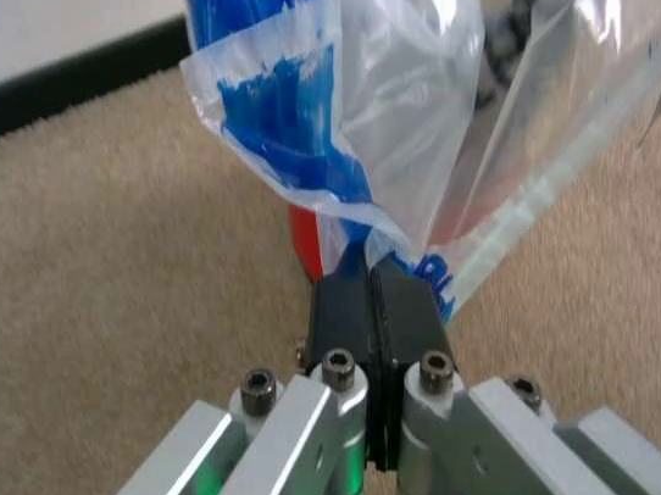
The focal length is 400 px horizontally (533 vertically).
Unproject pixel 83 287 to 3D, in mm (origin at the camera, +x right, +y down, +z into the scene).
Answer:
(-267, 32, 425)

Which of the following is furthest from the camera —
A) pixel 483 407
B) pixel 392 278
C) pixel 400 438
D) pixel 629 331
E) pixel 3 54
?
pixel 3 54

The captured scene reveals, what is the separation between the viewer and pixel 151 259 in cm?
43.6

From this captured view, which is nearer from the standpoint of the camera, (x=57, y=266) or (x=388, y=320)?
(x=388, y=320)

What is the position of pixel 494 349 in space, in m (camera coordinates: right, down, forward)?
(0.159, 0.074, 0.379)

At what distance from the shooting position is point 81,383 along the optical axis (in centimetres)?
37.9

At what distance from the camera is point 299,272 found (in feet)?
1.384

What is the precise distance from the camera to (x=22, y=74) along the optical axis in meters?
0.494

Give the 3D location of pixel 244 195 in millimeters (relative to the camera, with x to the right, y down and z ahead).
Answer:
(-101, -45, 468)

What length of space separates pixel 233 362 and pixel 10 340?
235 millimetres

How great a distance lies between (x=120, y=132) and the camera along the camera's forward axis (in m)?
0.518

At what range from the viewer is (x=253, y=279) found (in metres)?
0.421

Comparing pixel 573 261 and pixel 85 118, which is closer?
pixel 573 261

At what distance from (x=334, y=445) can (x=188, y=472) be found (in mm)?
29

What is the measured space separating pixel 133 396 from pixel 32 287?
0.166 metres

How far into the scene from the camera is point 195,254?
1.432 ft

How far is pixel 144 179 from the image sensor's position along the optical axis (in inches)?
19.06

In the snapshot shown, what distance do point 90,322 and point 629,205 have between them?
0.593 m

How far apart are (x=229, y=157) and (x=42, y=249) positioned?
0.738ft

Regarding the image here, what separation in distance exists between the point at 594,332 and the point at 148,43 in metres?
0.588

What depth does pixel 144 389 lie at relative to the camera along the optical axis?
0.374m

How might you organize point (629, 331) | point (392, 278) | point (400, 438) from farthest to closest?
point (629, 331), point (392, 278), point (400, 438)

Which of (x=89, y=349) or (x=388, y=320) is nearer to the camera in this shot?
(x=388, y=320)
